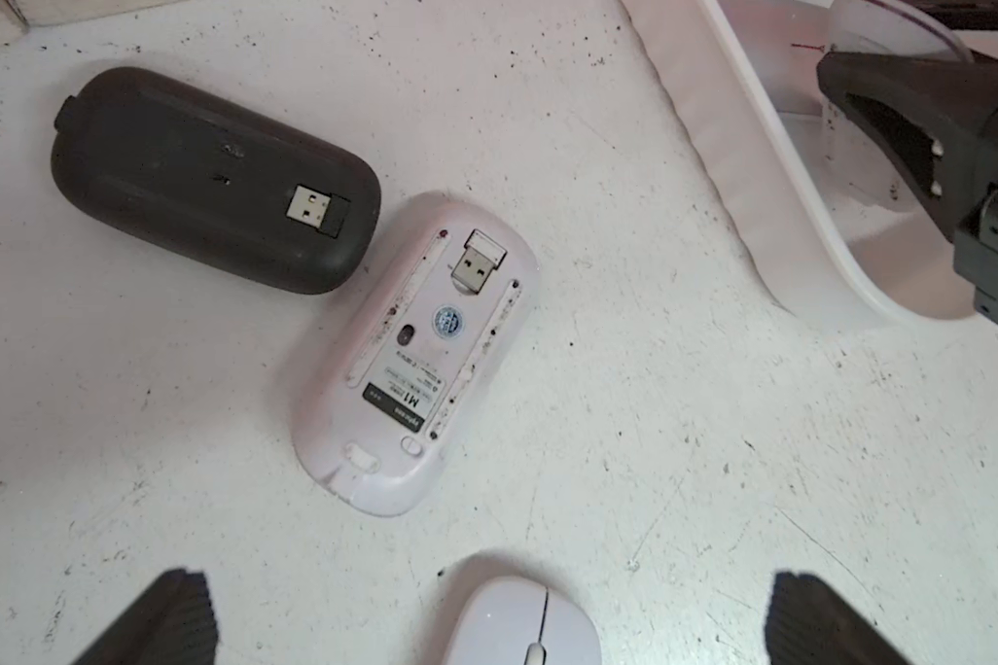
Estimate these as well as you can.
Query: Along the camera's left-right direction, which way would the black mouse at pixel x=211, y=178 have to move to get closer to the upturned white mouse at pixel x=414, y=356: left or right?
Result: right
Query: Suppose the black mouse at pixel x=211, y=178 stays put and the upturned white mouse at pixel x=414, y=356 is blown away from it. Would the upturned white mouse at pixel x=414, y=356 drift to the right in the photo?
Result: yes
